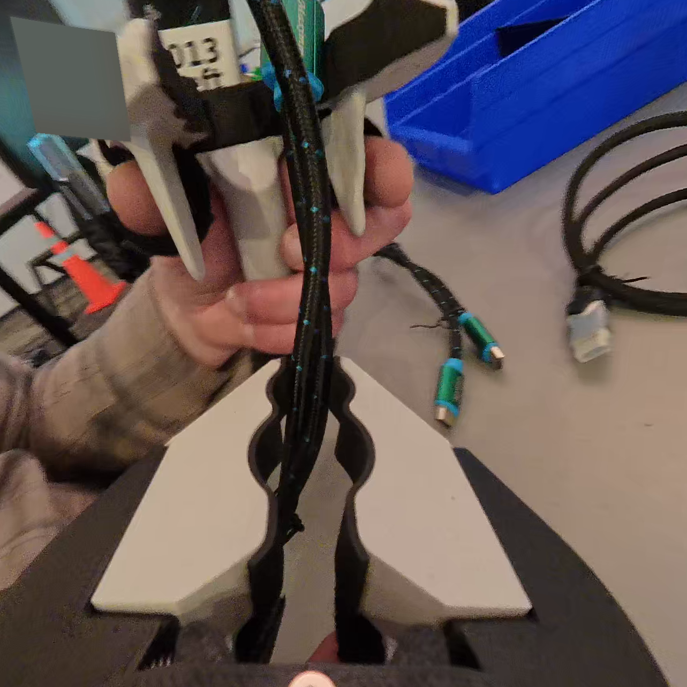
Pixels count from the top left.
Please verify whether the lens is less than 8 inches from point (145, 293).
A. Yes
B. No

B

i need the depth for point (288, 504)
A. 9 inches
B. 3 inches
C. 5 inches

C

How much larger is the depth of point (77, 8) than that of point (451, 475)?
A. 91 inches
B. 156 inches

B

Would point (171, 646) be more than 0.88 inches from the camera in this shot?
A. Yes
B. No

A

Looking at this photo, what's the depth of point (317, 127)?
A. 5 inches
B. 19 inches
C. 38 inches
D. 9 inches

A

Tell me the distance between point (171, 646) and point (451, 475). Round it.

2 inches

